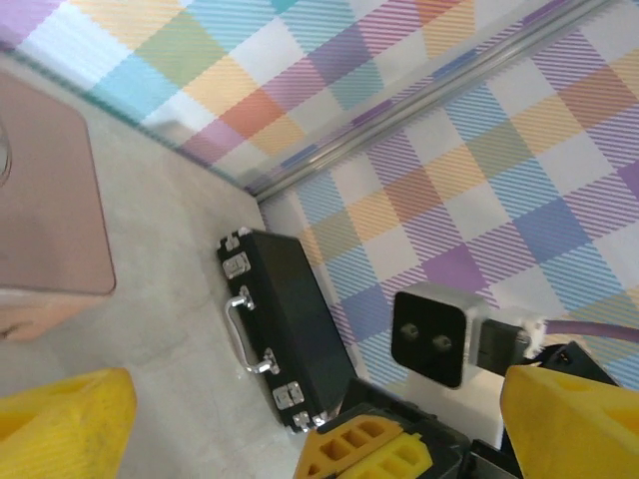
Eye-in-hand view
How far into the scene is pixel (161, 80), counting from the camera?
A: 88.3 cm
B: 143.5 cm
C: 54.3 cm

C

Which is farther away in this picture, pixel (538, 66) or pixel (365, 464)?
A: pixel (538, 66)
B: pixel (365, 464)

A

What's the camera depth reading for pixel (461, 421)?
A: 18.9 cm
B: 27.6 cm

A

More than 39 cm between the camera and pixel (199, 82)?
A: No
B: Yes

B

Distance of pixel (468, 87) from the lens?
A: 76.6 cm
B: 37.8 cm

A

Please estimate how far pixel (199, 82) lies from pixel (161, 80).
A: 3.4 cm
B: 5.4 cm

B

depth from camera for pixel (365, 150)
A: 83.1 cm
B: 54.9 cm

A

